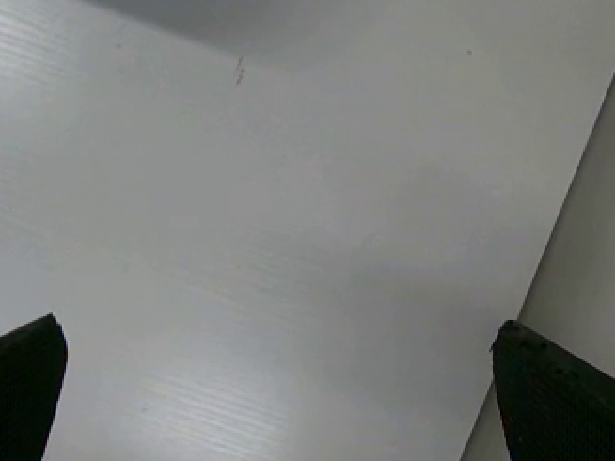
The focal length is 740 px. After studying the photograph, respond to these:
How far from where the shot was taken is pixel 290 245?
47.0 centimetres

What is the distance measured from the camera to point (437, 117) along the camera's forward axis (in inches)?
18.64

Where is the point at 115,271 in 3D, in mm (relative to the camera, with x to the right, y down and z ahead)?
(-118, 26, 454)

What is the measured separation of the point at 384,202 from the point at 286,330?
0.104 meters

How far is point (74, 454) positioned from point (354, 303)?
0.204 metres

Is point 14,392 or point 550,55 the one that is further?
point 550,55

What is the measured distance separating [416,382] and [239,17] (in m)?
0.264

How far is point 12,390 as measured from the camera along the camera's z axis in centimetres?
12.3

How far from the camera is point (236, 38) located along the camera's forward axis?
1.459 ft

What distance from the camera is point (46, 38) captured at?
42.6 centimetres

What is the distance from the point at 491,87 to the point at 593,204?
4.25 inches

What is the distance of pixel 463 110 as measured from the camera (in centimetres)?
47.6

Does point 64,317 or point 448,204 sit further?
point 448,204

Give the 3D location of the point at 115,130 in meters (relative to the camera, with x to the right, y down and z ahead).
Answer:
(-0.115, -0.059, 0.441)

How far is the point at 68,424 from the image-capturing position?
46.5cm

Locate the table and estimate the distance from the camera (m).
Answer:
(160,226), 0.455 m

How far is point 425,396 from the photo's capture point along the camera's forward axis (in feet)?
1.651
